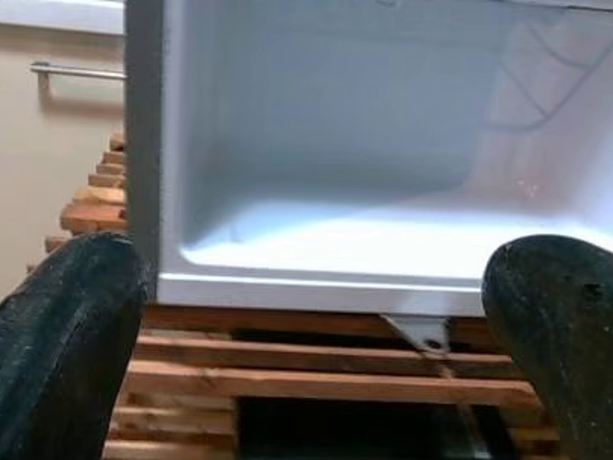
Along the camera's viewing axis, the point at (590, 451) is 8.1 cm out.
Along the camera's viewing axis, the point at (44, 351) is 6.4 cm out.
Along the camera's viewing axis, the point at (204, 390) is 40.2 cm out.
